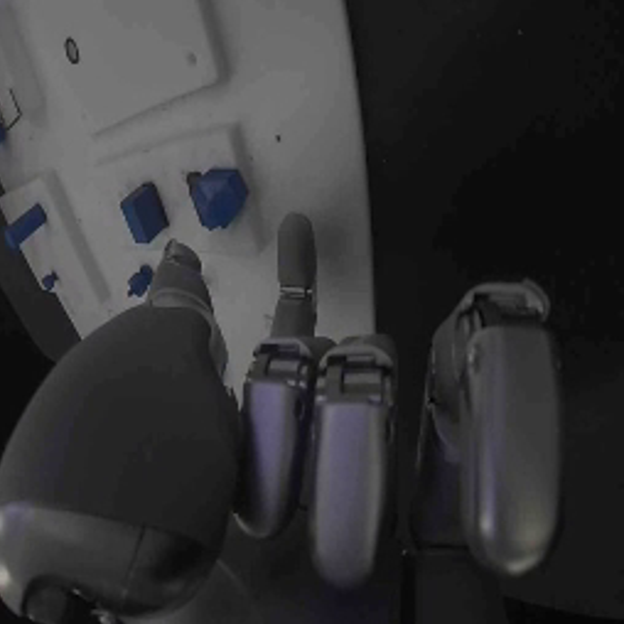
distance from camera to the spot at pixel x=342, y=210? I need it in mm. 137
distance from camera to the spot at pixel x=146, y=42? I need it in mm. 111
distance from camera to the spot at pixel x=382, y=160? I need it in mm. 125
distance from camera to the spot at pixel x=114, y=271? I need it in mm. 237
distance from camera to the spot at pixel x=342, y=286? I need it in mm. 158
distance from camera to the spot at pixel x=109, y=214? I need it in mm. 198
